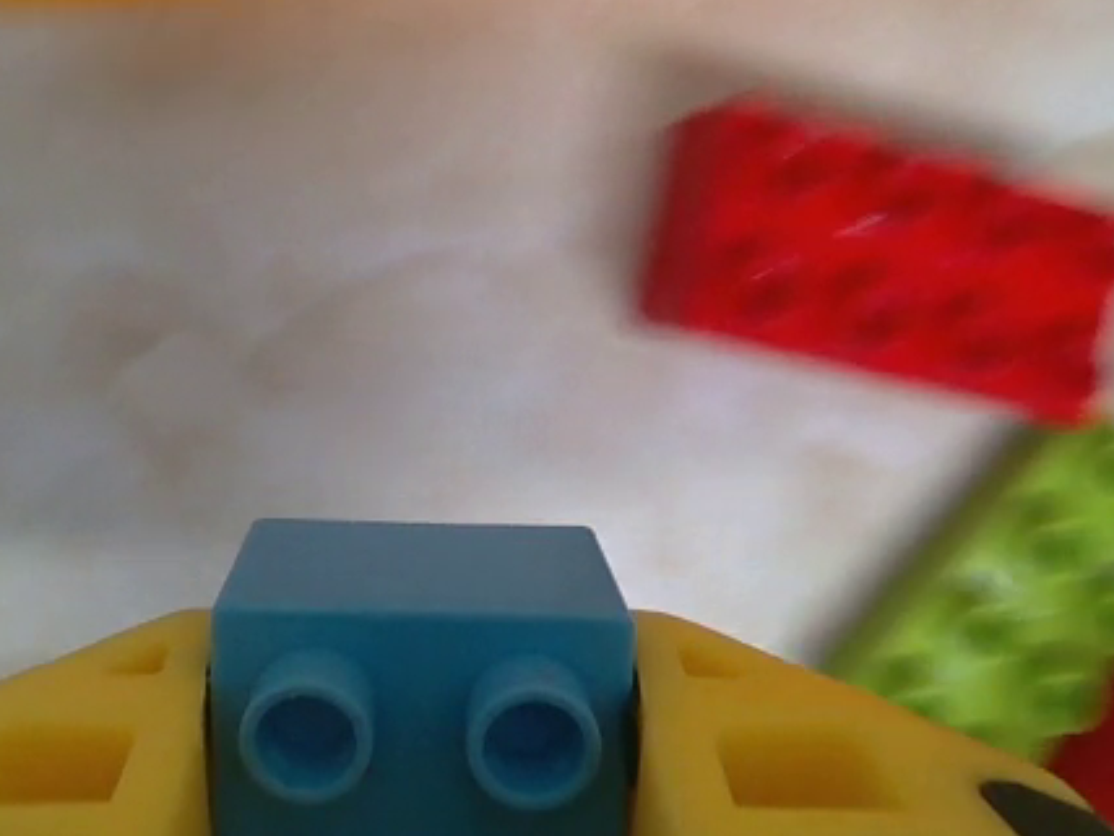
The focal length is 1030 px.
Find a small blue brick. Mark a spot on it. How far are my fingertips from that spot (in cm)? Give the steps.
Where the fingertips would meet: at (421, 671), depth ≈ 9.4 cm
Small blue brick: at (417, 618), depth ≈ 7.1 cm
Ahead = object depth − fingertip depth = 7.1 − 9.4 = -2.3 cm
Right of the fingertips ≈ 0.0 cm
Down from the fingertips ≈ -1.2 cm
Distance = √(ahead² + right² + down²) = √((-2.3)² + 0.0² + (-1.2)²) = 2.6 cm
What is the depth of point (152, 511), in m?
0.14
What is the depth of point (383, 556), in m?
0.08
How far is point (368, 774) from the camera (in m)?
0.07
